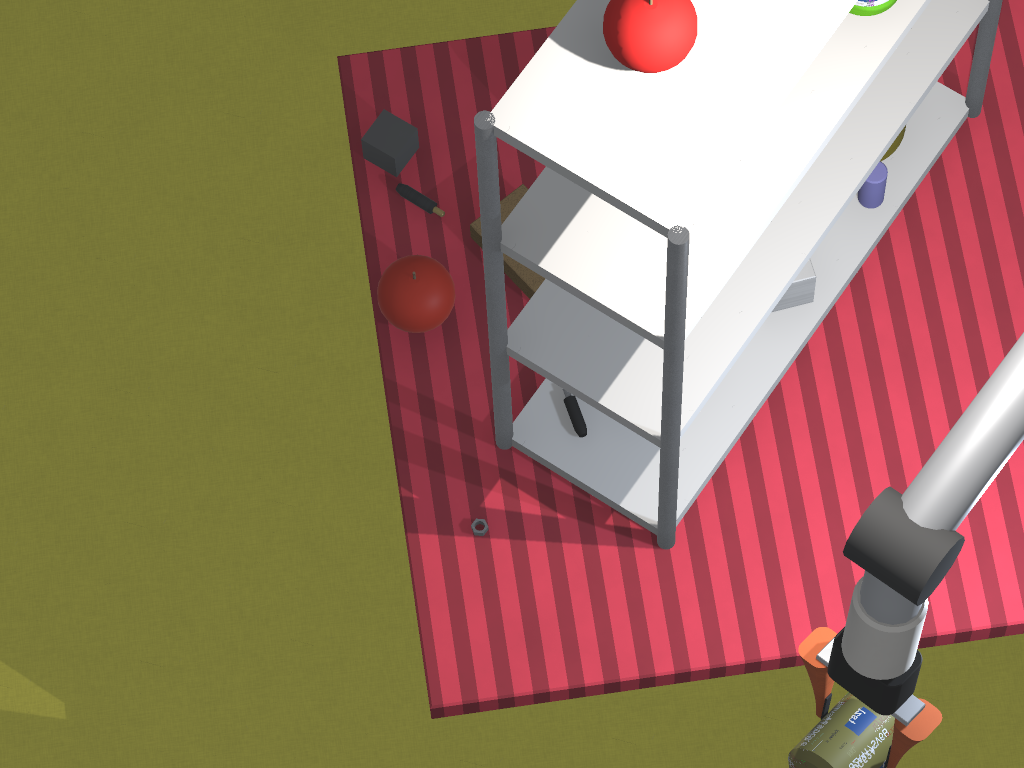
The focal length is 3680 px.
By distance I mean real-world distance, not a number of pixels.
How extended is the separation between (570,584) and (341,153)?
114.5cm

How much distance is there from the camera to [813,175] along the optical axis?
3.044 metres

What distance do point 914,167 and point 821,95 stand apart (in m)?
0.415

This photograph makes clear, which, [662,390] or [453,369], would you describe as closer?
[662,390]

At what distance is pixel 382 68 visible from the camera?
10.921 ft

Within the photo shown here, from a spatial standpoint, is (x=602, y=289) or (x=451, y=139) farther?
(x=451, y=139)

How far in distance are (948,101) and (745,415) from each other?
358 millimetres

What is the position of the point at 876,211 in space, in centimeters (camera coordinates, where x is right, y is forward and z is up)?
(32.1, 324.1, 15.2)

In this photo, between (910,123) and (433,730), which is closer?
(910,123)

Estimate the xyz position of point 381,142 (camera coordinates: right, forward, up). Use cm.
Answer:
(-11.6, 325.7, 21.4)

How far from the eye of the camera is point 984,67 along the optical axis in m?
3.210

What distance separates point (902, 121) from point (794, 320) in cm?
22.7

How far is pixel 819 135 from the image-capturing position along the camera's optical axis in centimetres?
284.6

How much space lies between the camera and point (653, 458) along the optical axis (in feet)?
10.330

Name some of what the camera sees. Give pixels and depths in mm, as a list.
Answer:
- cylinder [874, 187]: 3204 mm

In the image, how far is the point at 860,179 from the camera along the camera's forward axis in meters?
3.042

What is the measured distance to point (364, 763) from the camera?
3856 millimetres

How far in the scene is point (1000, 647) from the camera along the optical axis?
389.2cm
